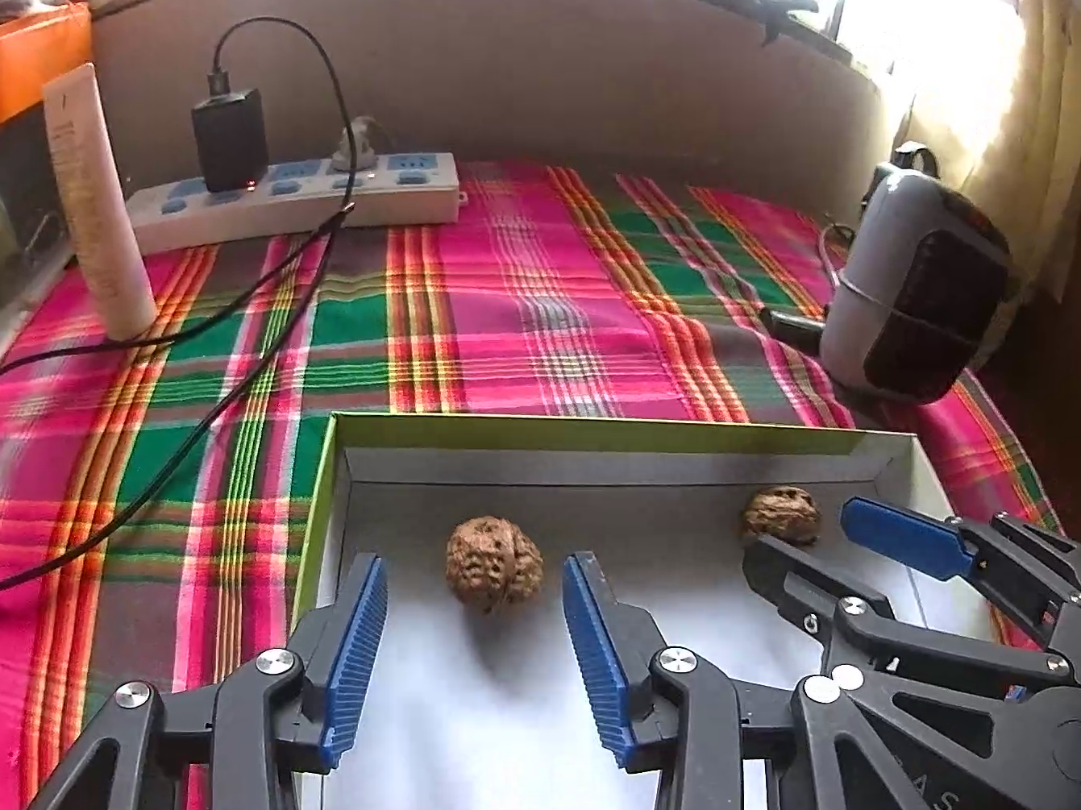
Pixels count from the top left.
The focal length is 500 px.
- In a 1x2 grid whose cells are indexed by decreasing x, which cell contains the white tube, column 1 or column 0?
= column 1
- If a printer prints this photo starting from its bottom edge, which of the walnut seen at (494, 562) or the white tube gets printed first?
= the walnut
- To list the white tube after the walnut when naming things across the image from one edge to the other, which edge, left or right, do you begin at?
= right
